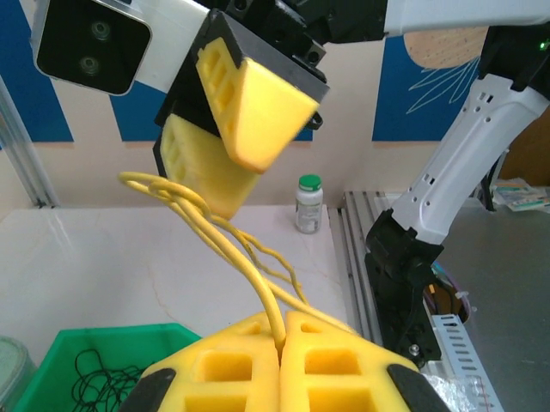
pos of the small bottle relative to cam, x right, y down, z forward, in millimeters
63, -26, 606

